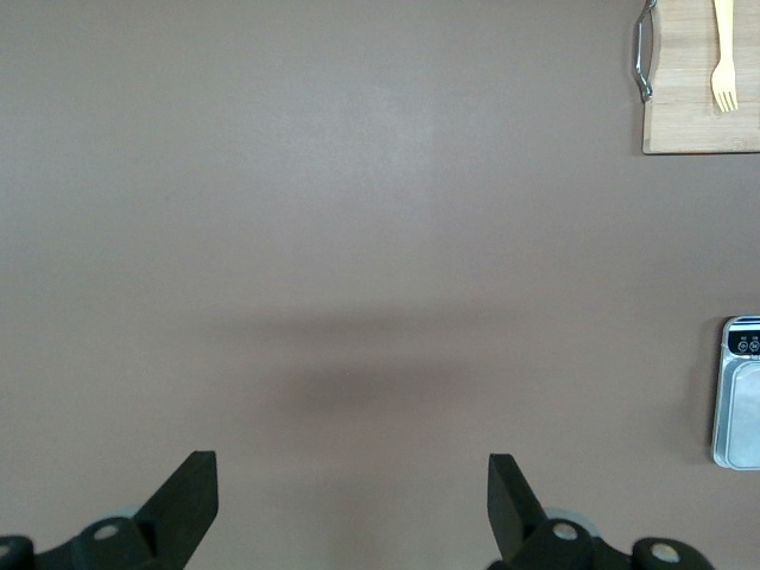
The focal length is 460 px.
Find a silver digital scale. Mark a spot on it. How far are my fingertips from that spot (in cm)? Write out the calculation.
Where the fingertips would meet: pixel (354, 464), depth ≈ 16.4 cm
Silver digital scale: pixel (738, 403), depth ≈ 57.1 cm
Forward = object depth - fingertip depth = 57.1 - 16.4 = 40.7 cm
Right of the fingertips ≈ 45.4 cm
Down from the fingertips ≈ 7.9 cm
Straight-line distance = √(forward² + right² + down²) = √(40.7² + 45.4² + 7.9²) = 61.5 cm
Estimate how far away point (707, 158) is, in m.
0.552
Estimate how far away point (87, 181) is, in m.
0.542
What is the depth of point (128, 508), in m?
0.607
